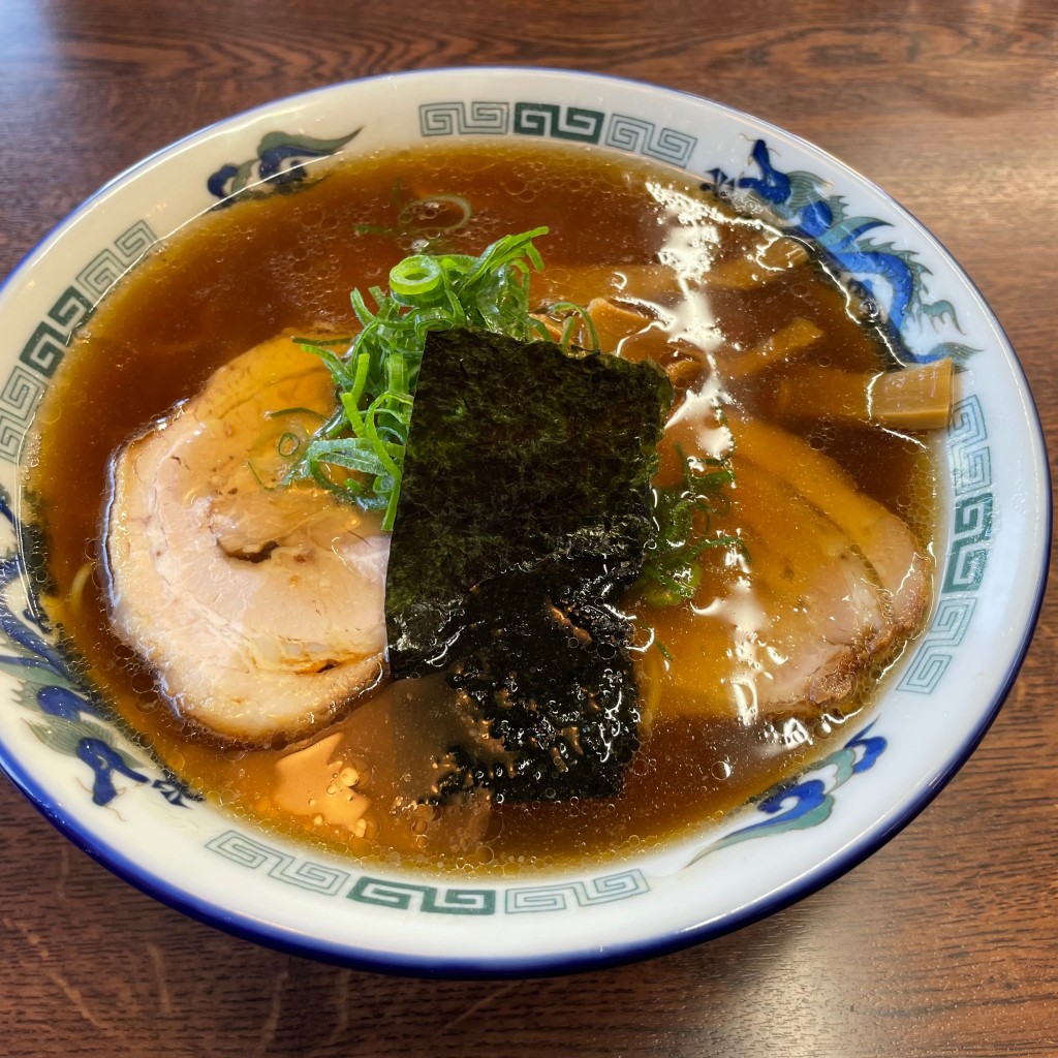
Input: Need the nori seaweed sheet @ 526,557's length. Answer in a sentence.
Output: The longest side of the nori seaweed sheet @ 526,557 is approximately 0.087 m.
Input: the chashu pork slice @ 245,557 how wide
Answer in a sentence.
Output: From the image, the width of the chashu pork slice @ 245,557 is estimated at 0.075 m.
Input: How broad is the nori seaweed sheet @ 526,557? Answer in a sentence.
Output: To grasp the nori seaweed sheet @ 526,557, the gripper must open about 0.048 m.
